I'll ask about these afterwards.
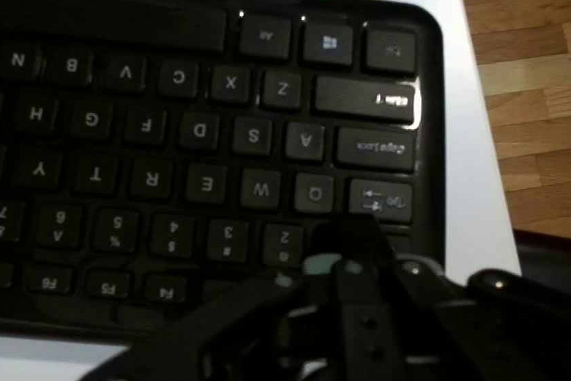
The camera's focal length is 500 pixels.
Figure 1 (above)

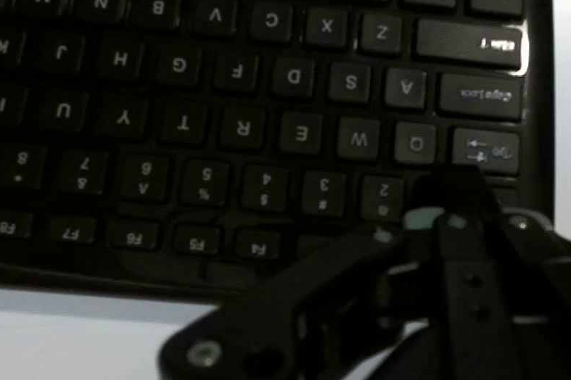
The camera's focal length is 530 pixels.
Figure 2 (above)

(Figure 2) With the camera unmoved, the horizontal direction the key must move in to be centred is left.
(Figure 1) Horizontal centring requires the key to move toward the left.
